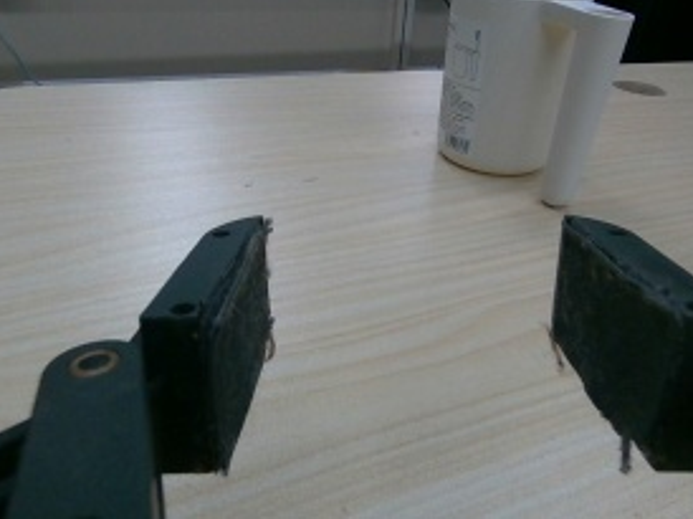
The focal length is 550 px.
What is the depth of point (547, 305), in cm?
21.9
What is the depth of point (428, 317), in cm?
20.7
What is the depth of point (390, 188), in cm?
30.1
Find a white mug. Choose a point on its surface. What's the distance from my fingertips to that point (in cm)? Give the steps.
Where the fingertips would meet: pixel (415, 251), depth: about 11.4 cm
White mug: pixel (534, 39), depth: about 27.3 cm
Forward = object depth - fingertip depth = 27.3 - 11.4 = 15.9 cm
Right of the fingertips: about 7.3 cm
Down from the fingertips: about -9.5 cm
Distance = sqrt(forward^2 + right^2 + down^2) = sqrt(15.9^2 + 7.3^2 + (-9.5)^2) = 19.9 cm
